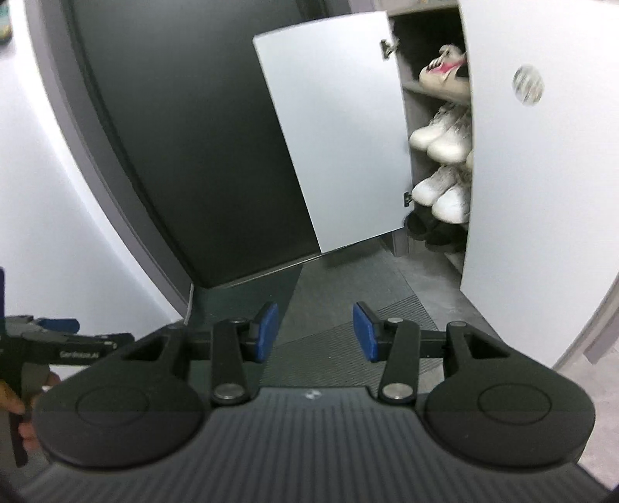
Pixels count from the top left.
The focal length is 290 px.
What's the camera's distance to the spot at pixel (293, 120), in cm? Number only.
76.0

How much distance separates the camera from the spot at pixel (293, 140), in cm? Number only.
79.5

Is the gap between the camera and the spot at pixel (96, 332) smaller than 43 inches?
yes

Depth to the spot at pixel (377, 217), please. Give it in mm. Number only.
1008

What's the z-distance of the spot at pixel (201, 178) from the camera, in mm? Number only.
1011

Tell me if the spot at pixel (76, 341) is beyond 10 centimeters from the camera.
yes

